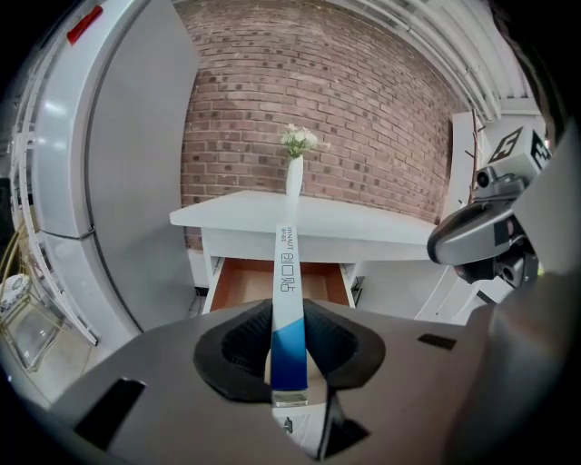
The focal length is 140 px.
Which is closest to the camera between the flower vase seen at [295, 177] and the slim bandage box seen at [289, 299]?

The slim bandage box.

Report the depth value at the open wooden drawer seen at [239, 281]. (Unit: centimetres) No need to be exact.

Roughly 35 centimetres.

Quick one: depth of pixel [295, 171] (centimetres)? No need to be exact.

Roughly 61 centimetres.

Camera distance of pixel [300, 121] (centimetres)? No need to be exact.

Roughly 61 centimetres.

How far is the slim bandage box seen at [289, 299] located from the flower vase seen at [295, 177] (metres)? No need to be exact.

Roughly 0.61 metres.

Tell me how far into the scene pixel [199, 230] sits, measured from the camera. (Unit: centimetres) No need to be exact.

Roughly 74 centimetres.

